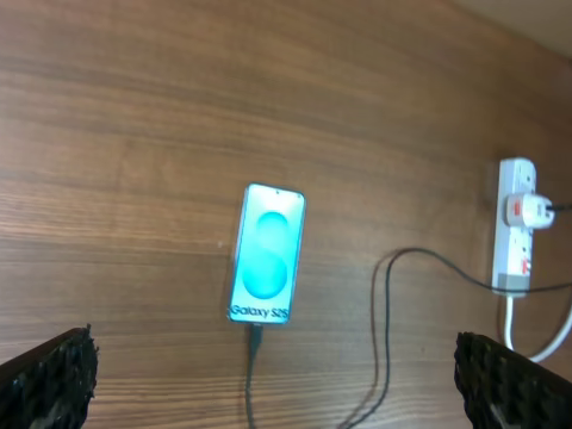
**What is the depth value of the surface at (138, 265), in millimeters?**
366 mm.

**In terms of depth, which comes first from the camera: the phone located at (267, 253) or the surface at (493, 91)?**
The phone located at (267, 253) is nearer.

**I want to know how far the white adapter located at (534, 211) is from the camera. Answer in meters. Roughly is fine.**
Around 0.54 m.

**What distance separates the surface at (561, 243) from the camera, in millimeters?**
That's 658 mm.

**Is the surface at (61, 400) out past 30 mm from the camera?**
yes

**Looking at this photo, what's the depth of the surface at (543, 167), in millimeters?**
The camera is 642 mm from the surface at (543, 167).

